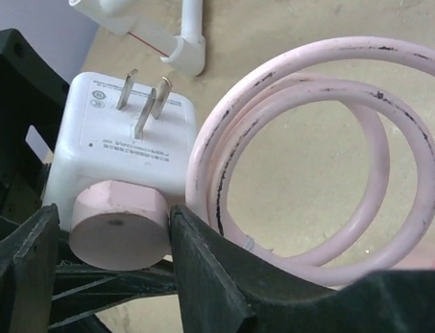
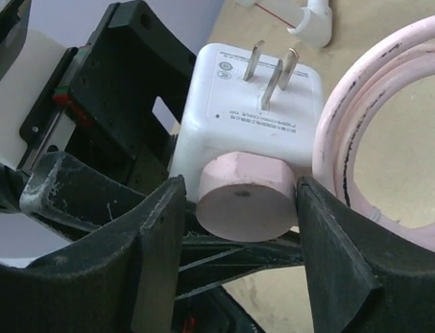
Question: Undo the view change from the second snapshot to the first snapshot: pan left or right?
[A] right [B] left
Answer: B

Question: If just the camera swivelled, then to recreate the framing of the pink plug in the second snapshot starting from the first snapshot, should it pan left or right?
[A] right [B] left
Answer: B

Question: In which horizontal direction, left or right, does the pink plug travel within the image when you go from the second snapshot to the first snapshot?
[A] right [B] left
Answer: B

